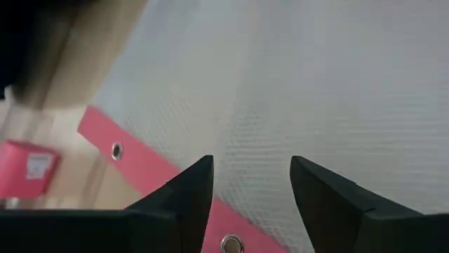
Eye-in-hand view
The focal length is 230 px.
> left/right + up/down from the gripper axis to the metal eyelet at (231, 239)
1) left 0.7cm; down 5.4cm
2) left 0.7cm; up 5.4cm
1
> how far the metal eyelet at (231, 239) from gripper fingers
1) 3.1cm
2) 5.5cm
2
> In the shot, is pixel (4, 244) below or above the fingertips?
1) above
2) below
2
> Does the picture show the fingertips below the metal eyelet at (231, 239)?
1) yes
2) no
2
